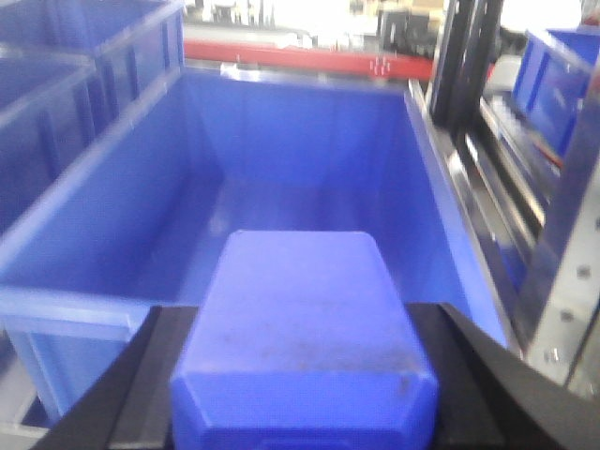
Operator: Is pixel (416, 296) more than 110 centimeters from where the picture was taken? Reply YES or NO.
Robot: NO.
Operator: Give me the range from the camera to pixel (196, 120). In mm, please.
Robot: 705 millimeters.
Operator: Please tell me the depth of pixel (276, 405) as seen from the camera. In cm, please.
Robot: I'd say 6.4 centimeters.
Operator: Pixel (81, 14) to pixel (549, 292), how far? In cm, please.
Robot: Roughly 109.0 centimeters.
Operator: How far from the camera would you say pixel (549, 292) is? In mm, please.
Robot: It's about 448 millimeters away.
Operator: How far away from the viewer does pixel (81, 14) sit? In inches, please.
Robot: Roughly 41.8 inches.
